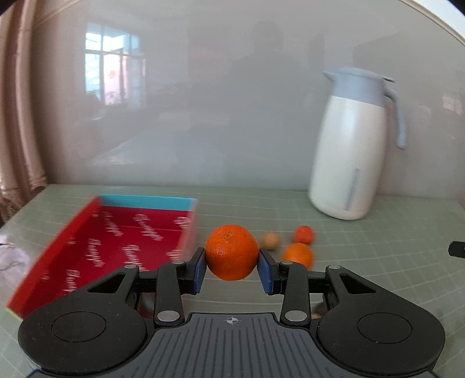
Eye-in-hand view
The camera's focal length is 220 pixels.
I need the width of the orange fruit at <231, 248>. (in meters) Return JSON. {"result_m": 0.031}
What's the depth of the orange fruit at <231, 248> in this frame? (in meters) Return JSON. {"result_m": 0.117}
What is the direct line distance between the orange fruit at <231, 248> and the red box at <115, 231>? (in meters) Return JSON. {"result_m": 0.271}
